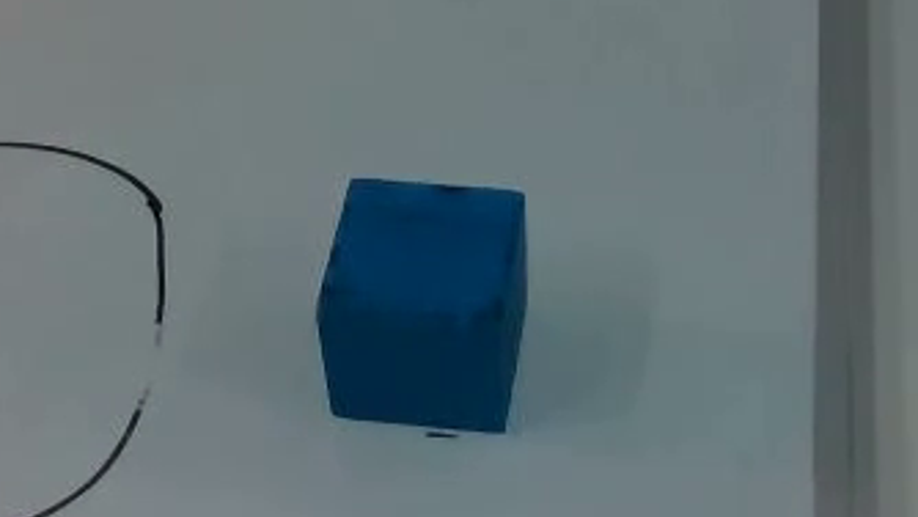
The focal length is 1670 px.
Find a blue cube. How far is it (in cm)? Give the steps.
Position in the image: (421, 309)
Edges: (412, 426), (430, 184)
Apparent size = sqrt((430 - 412)^2 + (426 - 184)^2) = 243 px
Actual size: about 6.9 cm
Distance from the camera = focal length * actual size / apparent size = 1670 * 6.9 / 243 = 47.4 cm
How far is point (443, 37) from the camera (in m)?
0.59
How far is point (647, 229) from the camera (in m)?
0.53
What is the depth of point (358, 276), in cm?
44.8
